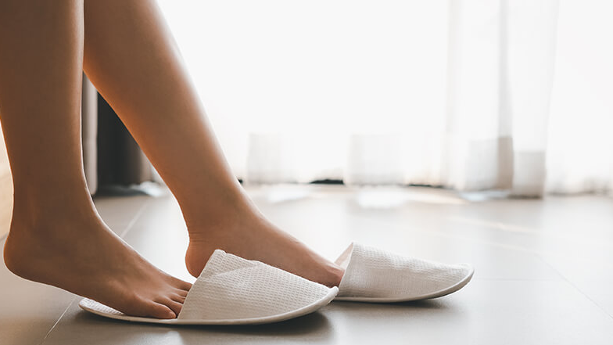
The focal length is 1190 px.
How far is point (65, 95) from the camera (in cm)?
120.3
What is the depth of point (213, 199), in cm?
134.7
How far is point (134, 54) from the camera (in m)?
1.325
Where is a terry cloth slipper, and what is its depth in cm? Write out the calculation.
Pixel: (236, 295)
Edge pixels: (80, 307), (336, 289)
Apparent size = √((336 − 80)² + (307 − 289)²) = 257 px
True size ≈ 27.0 cm
Depth = focal length × true size / apparent size = 1190 × 27.0 / 257 = 125.0 cm
